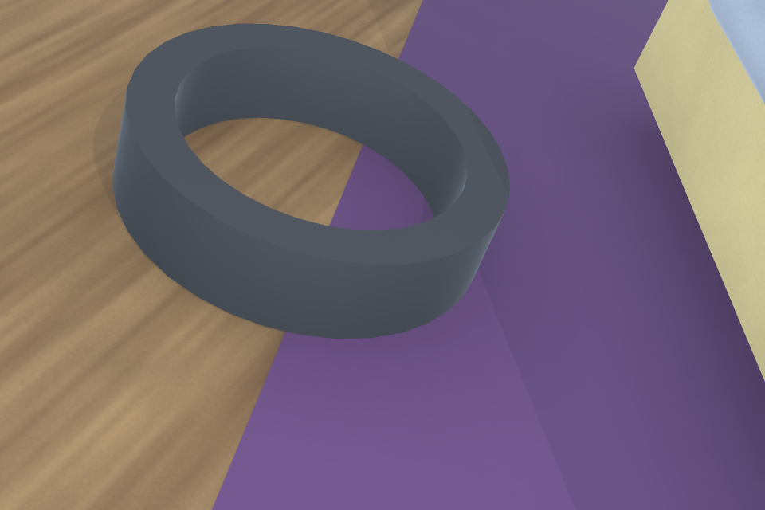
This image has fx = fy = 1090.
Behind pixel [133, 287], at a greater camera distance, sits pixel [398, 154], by six centimetres.
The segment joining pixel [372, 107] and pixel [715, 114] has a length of ten centimetres.
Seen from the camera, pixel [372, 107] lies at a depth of thirty-one centimetres.
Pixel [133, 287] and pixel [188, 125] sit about six centimetres from each other.
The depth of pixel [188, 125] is thirty centimetres.
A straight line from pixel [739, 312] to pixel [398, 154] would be ten centimetres long.
